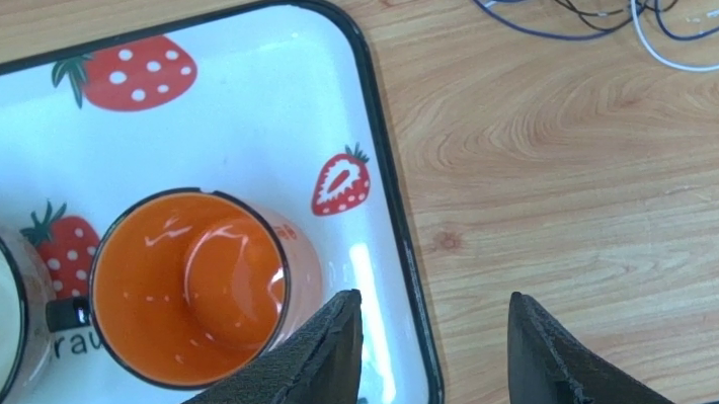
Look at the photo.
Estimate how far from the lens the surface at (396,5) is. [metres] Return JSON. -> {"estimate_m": 0.381}
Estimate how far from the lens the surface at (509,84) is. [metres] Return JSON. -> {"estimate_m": 0.366}
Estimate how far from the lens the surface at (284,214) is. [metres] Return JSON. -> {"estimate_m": 0.376}
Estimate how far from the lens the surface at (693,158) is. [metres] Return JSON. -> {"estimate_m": 0.346}
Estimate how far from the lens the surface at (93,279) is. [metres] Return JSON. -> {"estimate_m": 0.299}
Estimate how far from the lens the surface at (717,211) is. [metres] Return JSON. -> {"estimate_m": 0.342}
